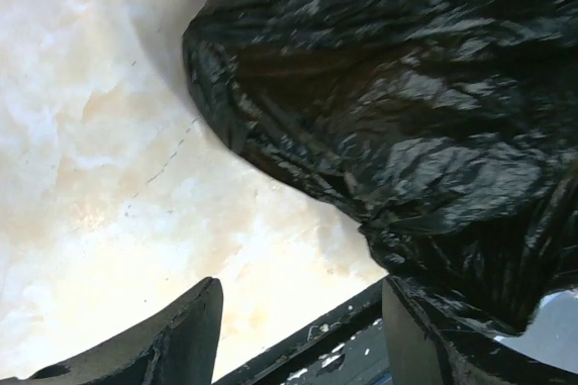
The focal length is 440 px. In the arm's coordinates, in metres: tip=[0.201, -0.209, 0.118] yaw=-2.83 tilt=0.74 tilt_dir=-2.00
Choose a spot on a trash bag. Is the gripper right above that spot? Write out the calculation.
Trash bag: at (494, 117)
Where the gripper would land: (198, 211)
Error right in the picture ≈ 0.100 m
Error up in the picture ≈ 0.052 m
Picture right, in the arm's axes = (cos(yaw), sin(yaw)) = (cos(-2.83), sin(-2.83)) = (-0.952, -0.307)
Picture up, in the arm's axes = (-sin(yaw), cos(yaw)) = (0.307, -0.952)
Move = error right · picture right + error up · picture up = 0.100 · (-0.952, -0.307) + 0.052 · (0.307, -0.952) = (-0.079, -0.080) m
Goal = tip + move = (0.201, -0.209) + (-0.079, -0.080) = (0.122, -0.289) m
Length of the move = √((-0.079)² + (-0.080)²) = 0.112 m
Lined up (within 0.02 m)? 0.112 ≥ 0.02, so no
